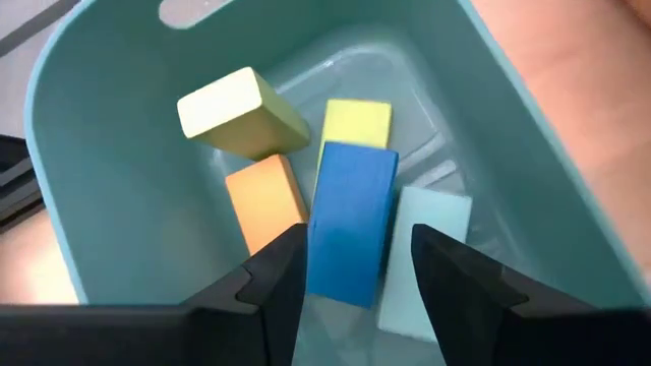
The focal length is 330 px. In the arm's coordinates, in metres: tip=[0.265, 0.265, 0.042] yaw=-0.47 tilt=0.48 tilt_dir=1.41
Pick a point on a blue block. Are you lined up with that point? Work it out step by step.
Blue block: at (353, 196)
Spot straight below the gripper: (361, 240)
Error right in the image ≈ -0.003 m
Error up in the image ≈ 0.017 m
Image right, in the arm's axes = (cos(yaw), sin(yaw)) = (cos(-0.47), sin(-0.47)) = (0.892, -0.453)
Image up, in the arm's axes = (-sin(yaw), cos(yaw)) = (0.453, 0.892)
Move = error right × image right + error up × image up = -0.003 × (0.892, -0.453) + 0.017 × (0.453, 0.892) = (0.005, 0.017) m
Goal = tip + move = (0.265, 0.265) + (0.005, 0.017) = (0.270, 0.282) m
Distance to move = √(0.005² + 0.017²) = 0.018 m
Lined up (within 0.02 m)? 0.018 < 0.02, so yes
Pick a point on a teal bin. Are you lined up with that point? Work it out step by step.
Teal bin: at (408, 52)
Spot straight below the gripper: (361, 240)
Error right in the image ≈ 0.021 m
Error up in the image ≈ 0.086 m
Image right, in the arm's axes = (cos(yaw), sin(yaw)) = (cos(-0.47), sin(-0.47)) = (0.892, -0.453)
Image up, in the arm's axes = (-sin(yaw), cos(yaw)) = (0.453, 0.892)
Move = error right × image right + error up × image up = 0.021 × (0.892, -0.453) + 0.086 × (0.453, 0.892) = (0.058, 0.067) m
Goal = tip + move = (0.265, 0.265) + (0.058, 0.067) = (0.323, 0.332) m
Distance to move = √(0.058² + 0.067²) = 0.089 m
Lined up (within 0.02 m)? 0.089 ≥ 0.02, so no
